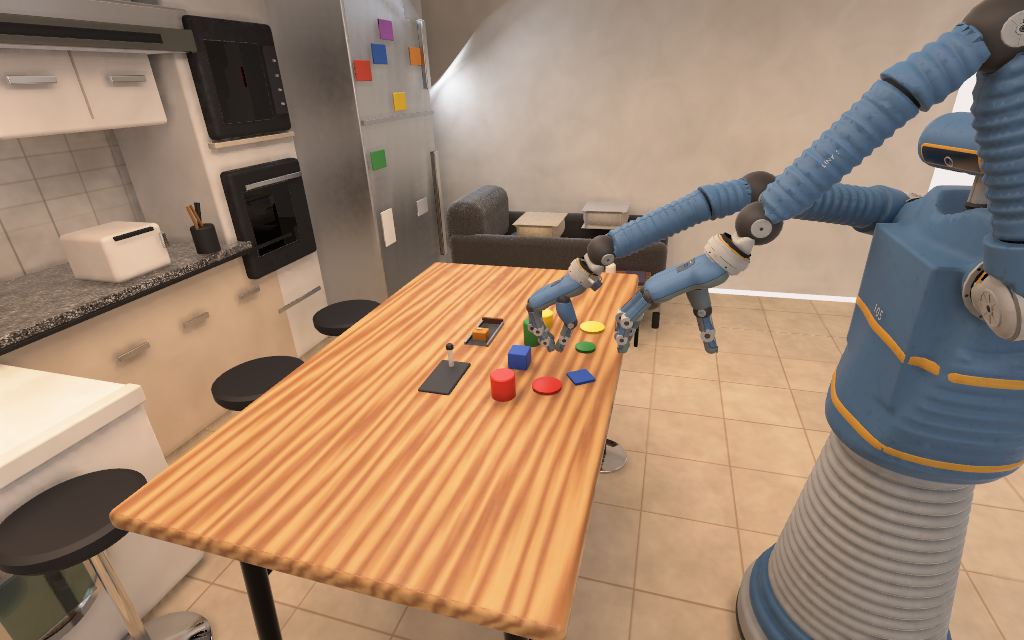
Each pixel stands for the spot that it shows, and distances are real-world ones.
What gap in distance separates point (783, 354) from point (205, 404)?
11.985 feet

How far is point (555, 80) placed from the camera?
4.24m

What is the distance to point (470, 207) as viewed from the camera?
12.925 feet

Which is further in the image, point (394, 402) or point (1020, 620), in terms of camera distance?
point (1020, 620)

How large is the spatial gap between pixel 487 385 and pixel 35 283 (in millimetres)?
2492

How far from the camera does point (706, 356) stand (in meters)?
3.48

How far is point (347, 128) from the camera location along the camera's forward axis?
3333 mm

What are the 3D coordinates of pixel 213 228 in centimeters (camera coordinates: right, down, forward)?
(-164.6, -50.5, 281.4)

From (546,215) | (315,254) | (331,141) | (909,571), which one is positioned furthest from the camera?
(546,215)

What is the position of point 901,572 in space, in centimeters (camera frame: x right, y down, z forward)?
(98.4, 63.8, 129.0)

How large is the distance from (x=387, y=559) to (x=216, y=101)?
2.77 m

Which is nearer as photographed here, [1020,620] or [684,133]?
[1020,620]

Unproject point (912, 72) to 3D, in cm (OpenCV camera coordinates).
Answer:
(61.1, -37.7, 77.8)

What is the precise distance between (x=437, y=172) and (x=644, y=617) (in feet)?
11.74

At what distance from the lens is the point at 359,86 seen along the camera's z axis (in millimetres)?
3246

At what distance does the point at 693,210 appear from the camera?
1274 mm

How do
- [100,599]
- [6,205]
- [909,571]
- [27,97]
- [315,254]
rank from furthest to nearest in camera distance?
[315,254] → [6,205] → [27,97] → [100,599] → [909,571]

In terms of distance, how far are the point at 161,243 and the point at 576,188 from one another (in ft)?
10.40

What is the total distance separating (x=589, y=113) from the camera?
4270mm

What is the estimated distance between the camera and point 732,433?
2730 mm

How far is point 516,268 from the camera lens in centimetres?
241.2

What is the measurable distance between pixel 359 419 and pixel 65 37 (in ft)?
6.82

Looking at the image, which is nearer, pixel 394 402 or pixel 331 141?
pixel 394 402
